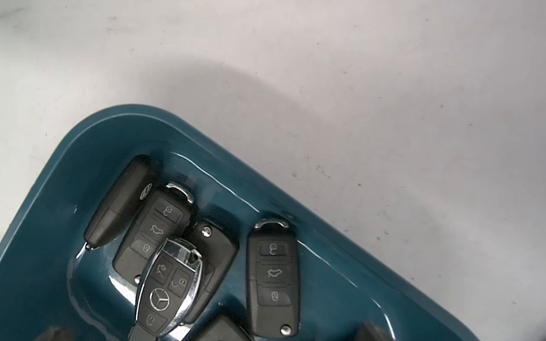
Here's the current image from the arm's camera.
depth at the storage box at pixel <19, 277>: 14.1 cm
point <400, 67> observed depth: 21.9 cm
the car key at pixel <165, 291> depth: 16.8 cm
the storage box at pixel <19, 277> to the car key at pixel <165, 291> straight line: 8.3 cm
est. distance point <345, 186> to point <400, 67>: 8.1 cm
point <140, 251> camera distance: 17.9 cm
